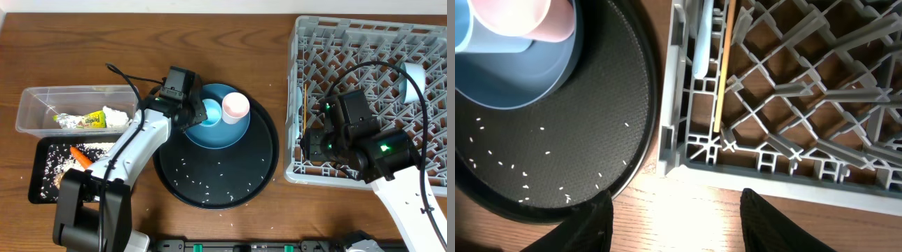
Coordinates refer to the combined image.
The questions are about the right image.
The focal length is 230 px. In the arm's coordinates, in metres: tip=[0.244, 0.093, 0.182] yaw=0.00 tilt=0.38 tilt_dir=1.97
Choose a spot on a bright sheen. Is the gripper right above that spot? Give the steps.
Bright sheen: at (686, 210)
Going straight down, the gripper lands at: (700, 142)
Error right in the picture ≈ -0.019 m
Error up in the picture ≈ -0.094 m
Picture right, in the arm's axes = (cos(yaw), sin(yaw)) = (cos(0.00), sin(0.00)) = (1.000, 0.000)
Picture up, in the arm's axes = (-sin(yaw), cos(yaw)) = (0.000, 1.000)
Move = error right · picture right + error up · picture up = -0.019 · (1.000, 0.000) + (-0.094) · (0.000, 1.000) = (-0.019, -0.094) m
New position = tip + move = (0.244, 0.093) + (-0.019, -0.094) = (0.225, -0.001) m
Distance to move = √((-0.019)² + (-0.094)²) = 0.096 m
Lined up (within 0.02 m)? 0.096 ≥ 0.02, so no
